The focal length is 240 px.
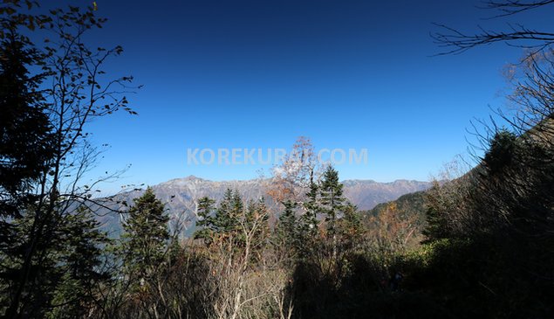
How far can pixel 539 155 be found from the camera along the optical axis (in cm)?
452

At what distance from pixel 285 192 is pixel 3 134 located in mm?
22882

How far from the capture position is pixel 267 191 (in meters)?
27.9

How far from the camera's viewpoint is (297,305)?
6.27 meters

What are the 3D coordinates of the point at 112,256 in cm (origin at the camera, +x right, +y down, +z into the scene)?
(-303, 178, 442)

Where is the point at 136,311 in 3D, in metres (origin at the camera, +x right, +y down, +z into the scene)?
(-2.79, 3.01, 4.79)

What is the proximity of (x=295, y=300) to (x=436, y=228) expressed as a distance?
59.0ft

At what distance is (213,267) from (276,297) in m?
1.03

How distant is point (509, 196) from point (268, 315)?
6.45m

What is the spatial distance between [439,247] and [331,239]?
5.47 metres

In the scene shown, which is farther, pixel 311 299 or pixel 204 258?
pixel 311 299

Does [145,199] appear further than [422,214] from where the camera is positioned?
No

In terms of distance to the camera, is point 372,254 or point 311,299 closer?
point 311,299

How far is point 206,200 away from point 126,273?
23566 mm

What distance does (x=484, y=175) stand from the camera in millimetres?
8656

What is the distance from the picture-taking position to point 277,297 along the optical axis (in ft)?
10.4

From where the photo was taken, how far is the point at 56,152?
15.1 feet

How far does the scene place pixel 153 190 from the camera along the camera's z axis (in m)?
22.3

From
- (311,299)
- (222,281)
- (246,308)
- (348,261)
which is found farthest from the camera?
(348,261)

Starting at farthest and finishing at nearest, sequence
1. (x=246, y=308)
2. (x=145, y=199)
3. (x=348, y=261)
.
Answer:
(x=145, y=199) → (x=348, y=261) → (x=246, y=308)

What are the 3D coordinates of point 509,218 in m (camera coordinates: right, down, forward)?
(5.77, 1.47, 5.97)

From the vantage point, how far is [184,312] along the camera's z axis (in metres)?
3.29

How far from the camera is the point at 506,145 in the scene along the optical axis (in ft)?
21.8
